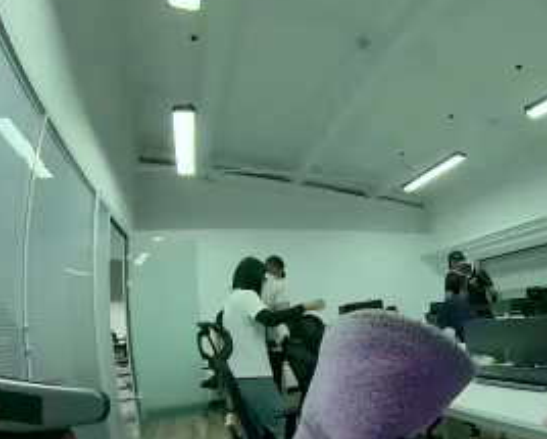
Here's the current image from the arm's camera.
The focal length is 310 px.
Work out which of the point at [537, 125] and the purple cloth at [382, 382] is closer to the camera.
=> the purple cloth at [382, 382]
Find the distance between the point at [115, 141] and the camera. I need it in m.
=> about 3.37 m
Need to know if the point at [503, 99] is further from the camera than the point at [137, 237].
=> no
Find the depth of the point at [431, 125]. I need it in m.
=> about 3.74 m
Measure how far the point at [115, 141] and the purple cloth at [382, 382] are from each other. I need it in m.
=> about 3.82 m
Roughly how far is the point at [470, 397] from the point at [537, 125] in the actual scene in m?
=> about 4.06 m
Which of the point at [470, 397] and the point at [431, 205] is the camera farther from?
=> the point at [431, 205]
